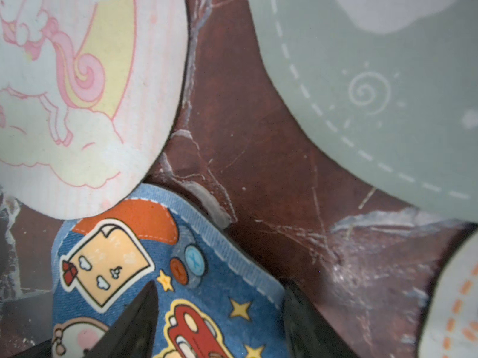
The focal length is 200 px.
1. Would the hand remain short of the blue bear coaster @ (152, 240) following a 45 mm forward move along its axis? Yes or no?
No.
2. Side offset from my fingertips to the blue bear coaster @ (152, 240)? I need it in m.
left: 0.035
